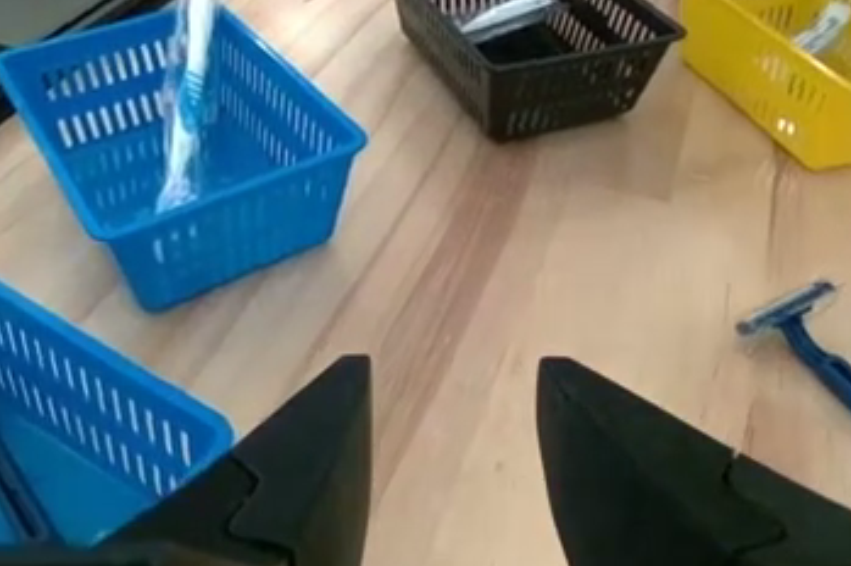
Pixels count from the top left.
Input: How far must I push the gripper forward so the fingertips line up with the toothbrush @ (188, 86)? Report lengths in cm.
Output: 27.1 cm
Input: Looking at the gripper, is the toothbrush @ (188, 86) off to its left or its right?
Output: left
